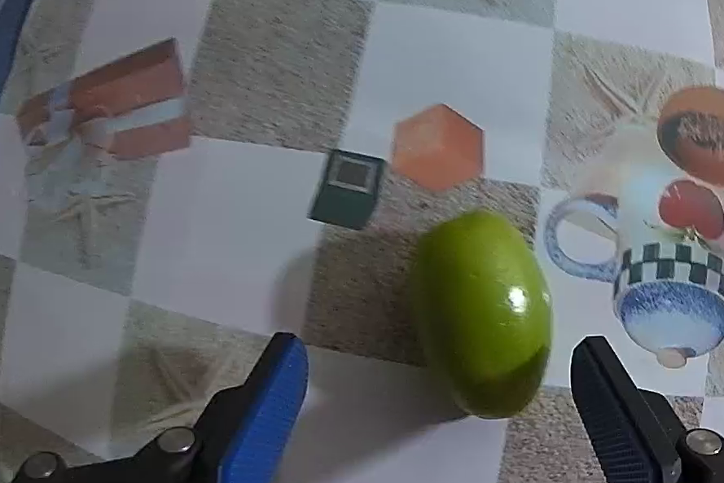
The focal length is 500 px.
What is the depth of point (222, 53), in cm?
16.7
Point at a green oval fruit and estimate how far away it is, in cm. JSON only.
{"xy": [480, 313], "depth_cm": 11.5}
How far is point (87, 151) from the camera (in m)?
0.160
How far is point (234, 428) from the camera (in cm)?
7.1
